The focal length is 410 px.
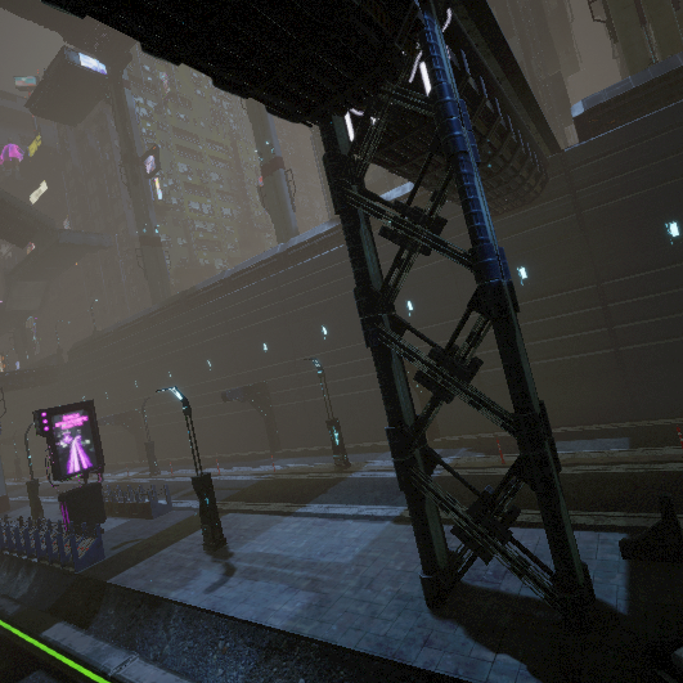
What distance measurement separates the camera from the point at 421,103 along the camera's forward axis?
7.48 meters

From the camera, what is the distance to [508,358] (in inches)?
279

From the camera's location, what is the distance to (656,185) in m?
15.9

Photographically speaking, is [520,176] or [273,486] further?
[273,486]

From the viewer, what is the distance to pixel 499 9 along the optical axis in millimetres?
28303

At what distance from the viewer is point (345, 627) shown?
8607mm

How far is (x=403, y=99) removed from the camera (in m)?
7.70

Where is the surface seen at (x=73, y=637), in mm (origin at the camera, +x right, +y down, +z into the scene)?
(-7194, 7920, 11511)

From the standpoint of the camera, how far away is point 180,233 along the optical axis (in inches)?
2343

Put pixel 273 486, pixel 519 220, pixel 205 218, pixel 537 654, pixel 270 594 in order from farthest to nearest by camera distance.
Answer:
pixel 205 218, pixel 273 486, pixel 519 220, pixel 270 594, pixel 537 654

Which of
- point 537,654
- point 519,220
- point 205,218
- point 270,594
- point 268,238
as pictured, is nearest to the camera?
point 537,654

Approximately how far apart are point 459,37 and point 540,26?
29.7m

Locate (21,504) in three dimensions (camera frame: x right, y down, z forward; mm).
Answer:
(-24034, 12164, 31762)

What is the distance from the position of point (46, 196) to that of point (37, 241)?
32.9 metres

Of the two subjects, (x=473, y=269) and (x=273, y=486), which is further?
(x=273, y=486)

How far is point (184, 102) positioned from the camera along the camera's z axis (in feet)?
217

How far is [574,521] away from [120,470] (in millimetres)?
37984

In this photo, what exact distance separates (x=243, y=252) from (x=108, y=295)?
22164mm

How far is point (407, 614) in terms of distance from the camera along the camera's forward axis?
8538 millimetres

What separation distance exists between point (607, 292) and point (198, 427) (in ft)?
100

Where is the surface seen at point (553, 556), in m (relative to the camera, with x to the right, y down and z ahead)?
(3.58, 3.60, 7.05)

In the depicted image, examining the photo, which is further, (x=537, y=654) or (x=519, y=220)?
(x=519, y=220)

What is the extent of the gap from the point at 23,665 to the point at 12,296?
6471 cm
